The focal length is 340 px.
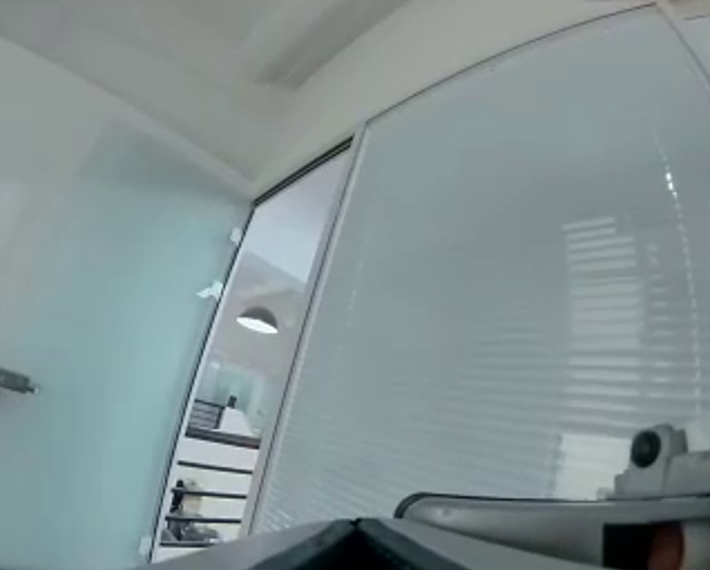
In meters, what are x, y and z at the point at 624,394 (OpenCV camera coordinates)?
(0.419, 0.151, 0.421)

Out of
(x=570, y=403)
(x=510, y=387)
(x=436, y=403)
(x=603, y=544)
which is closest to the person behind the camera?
(x=603, y=544)

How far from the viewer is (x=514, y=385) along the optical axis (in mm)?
551

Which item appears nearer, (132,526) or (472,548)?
(472,548)

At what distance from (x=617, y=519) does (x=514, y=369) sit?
55.6cm

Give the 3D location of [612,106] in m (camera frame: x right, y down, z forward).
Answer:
(0.592, -0.448, 0.664)

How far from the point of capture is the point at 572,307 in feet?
1.80

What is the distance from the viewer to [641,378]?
41.4 cm

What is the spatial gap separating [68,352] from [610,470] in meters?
1.96

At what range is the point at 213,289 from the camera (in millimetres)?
1884

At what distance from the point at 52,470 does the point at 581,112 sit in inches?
92.40

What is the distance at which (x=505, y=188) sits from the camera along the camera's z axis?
77.7 centimetres

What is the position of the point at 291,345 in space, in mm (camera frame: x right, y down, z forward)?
(-206, 190, 1062)

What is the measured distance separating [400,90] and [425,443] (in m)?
1.34

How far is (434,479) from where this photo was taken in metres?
0.56

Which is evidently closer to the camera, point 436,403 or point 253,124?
point 436,403

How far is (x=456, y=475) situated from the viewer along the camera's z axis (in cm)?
53.4

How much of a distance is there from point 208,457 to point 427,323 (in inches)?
76.26

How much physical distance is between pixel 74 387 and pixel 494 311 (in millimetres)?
1764

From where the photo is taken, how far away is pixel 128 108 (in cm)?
165.8

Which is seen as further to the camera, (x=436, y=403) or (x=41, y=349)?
(x=41, y=349)

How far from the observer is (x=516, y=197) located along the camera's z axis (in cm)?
74.5

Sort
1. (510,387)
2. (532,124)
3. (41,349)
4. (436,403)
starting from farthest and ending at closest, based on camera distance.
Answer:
(41,349) > (532,124) > (436,403) > (510,387)
